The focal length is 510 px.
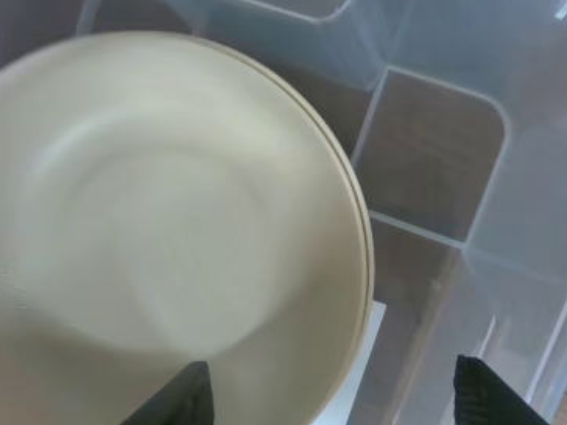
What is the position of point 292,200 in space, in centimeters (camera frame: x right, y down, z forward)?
(0.5, -0.6, 24.3)

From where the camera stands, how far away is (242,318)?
0.266 m

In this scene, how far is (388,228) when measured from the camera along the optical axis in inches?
10.35

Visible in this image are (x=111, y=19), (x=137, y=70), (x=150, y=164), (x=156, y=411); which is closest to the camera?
(x=156, y=411)

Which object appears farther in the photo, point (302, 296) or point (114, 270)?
point (114, 270)

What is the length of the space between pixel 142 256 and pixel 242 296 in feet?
0.192

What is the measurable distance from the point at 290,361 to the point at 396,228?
8.7 centimetres

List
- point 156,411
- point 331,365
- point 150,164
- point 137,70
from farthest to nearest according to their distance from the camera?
point 150,164
point 137,70
point 331,365
point 156,411

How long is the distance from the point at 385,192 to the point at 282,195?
0.056m

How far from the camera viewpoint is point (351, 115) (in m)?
0.263

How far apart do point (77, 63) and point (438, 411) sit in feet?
0.816

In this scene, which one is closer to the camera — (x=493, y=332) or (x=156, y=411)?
(x=156, y=411)

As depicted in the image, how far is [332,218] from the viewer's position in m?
0.222

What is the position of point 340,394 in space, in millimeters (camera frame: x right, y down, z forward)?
(31, 99, 274)

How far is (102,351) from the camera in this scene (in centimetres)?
27.5

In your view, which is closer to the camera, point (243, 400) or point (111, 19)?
point (243, 400)

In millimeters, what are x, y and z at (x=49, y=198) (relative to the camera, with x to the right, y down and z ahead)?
(-121, -7, 272)

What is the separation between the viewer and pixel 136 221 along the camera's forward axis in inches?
10.83

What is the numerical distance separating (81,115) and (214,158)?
6.8 centimetres

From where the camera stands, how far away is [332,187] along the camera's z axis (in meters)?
0.216

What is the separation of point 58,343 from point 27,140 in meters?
0.104

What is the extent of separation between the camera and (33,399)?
252 mm

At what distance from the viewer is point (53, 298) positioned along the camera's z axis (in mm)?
278
